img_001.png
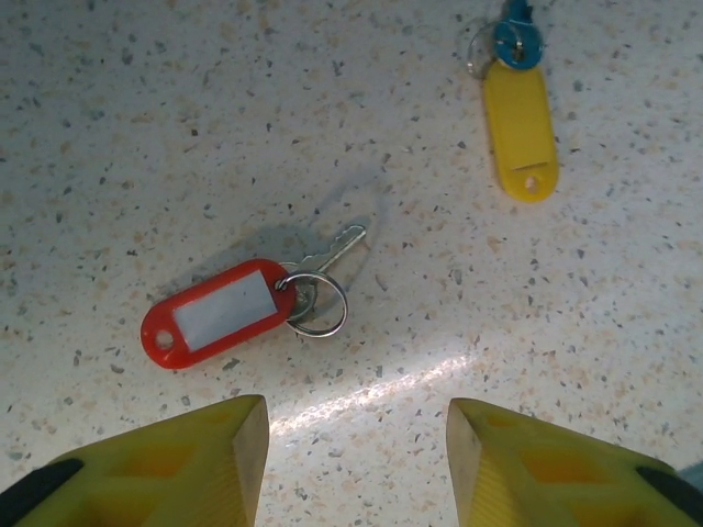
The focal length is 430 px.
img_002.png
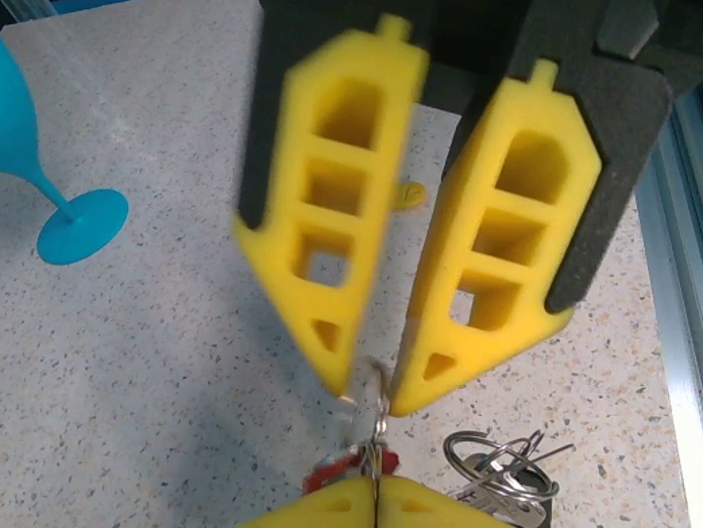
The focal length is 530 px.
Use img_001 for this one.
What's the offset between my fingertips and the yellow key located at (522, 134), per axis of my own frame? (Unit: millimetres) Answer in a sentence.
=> 53 mm to the right, 47 mm up and 77 mm forward to get there.
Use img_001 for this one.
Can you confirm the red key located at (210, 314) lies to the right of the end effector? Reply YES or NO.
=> NO.
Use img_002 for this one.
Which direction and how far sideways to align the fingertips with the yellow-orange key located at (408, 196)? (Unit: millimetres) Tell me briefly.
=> Estimate: 18 mm to the right.
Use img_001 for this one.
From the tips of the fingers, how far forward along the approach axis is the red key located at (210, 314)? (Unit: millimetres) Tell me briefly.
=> Around 42 mm forward.
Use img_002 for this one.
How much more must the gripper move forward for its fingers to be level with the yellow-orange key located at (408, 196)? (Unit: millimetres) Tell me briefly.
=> 258 mm along the approach axis.
